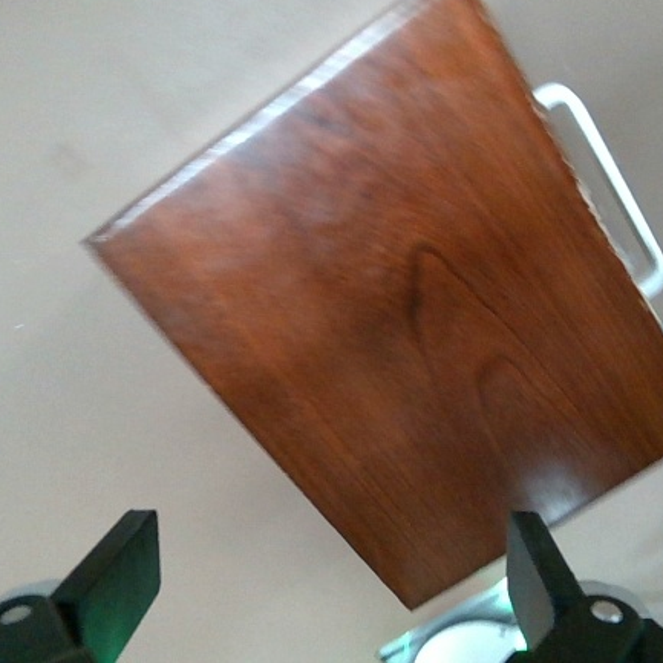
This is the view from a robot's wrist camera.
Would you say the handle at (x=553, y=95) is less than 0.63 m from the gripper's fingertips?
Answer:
yes
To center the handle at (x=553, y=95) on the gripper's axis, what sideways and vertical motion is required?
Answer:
0.135 m to the right, then 0.183 m up
